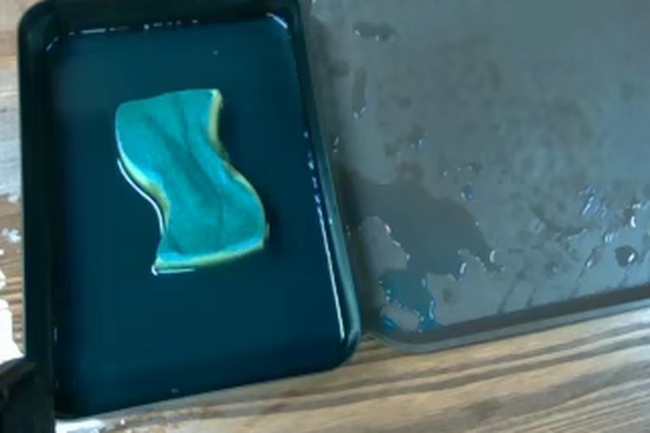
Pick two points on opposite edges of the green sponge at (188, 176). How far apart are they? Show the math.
Physical span ≈ 11.6 cm
Opposite edges: (163, 95), (215, 263)
Span in pixels = √((215 − 163)² + (263 − 95)²) = 176 px
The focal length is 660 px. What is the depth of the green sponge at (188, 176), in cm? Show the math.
Distance from the camera = focal length × physical span / span in pixels = 660 × 11.6 / 176 = 43.5 cm
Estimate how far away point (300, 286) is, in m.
0.424
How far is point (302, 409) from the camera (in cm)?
40.2
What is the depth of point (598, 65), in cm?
51.5
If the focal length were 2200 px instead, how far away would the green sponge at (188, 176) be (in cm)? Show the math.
Distance from the camera = focal length × physical span / span in pixels = 2200 × 11.6 / 176 = 145.0 cm
